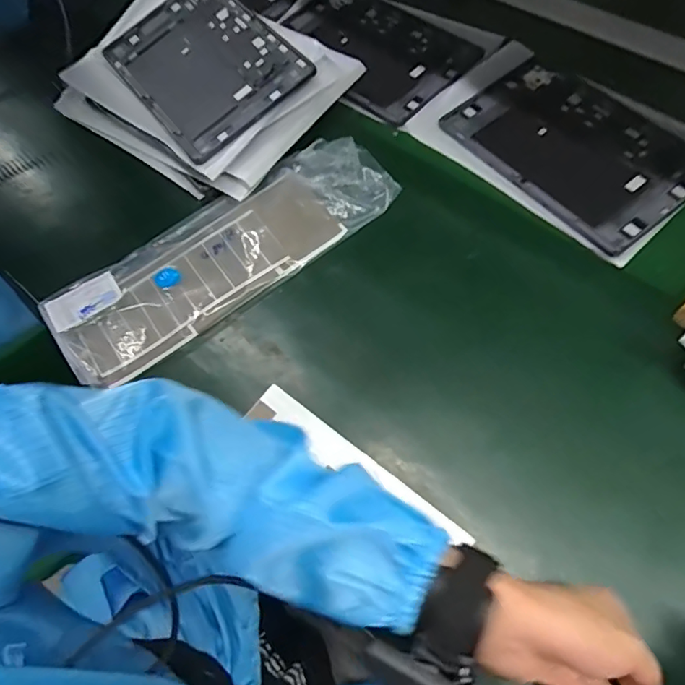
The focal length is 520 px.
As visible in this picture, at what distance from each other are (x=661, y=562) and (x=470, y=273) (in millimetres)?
286

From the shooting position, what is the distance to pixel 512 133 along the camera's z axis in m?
0.590

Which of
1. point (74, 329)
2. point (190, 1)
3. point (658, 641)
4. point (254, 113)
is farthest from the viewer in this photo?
point (190, 1)

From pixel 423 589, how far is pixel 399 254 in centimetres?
32.7

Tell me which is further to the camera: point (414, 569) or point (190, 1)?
point (190, 1)

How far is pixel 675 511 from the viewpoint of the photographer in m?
0.415

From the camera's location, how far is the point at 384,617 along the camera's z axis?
30.0cm

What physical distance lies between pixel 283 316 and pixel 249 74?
29.1cm

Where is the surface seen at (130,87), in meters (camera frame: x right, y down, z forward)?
(-0.260, -0.313, 0.640)

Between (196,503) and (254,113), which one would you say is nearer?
(196,503)

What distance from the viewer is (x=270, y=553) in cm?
30.9

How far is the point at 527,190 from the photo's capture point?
1.814 feet

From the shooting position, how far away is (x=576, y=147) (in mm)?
574

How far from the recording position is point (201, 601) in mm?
533

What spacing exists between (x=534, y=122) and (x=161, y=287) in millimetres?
451

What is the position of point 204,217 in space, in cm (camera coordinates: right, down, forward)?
(-15.1, -13.8, 57.2)

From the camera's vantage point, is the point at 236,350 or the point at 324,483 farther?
the point at 236,350

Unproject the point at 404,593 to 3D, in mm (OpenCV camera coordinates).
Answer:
(35, 140, 292)

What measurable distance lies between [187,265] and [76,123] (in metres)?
0.331

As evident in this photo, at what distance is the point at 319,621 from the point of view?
1.857 ft

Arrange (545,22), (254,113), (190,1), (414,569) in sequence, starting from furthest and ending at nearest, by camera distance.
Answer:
(545,22), (190,1), (254,113), (414,569)

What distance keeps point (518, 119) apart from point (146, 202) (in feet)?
1.516

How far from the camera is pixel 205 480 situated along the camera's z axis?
31.0 cm
